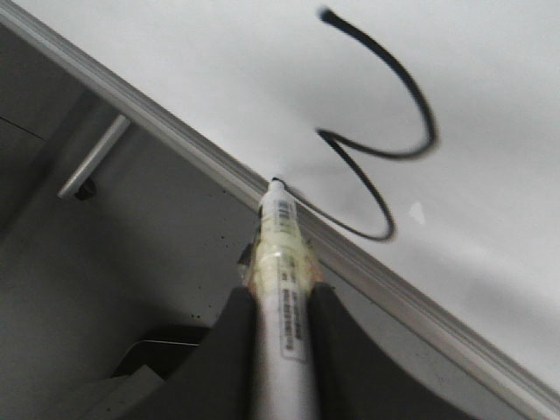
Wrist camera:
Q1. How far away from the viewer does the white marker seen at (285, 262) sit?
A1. 12.2cm

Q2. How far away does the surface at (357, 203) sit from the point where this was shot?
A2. 16.5cm

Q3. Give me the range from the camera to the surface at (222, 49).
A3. 16.1cm

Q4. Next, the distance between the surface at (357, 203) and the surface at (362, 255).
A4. 2.7cm

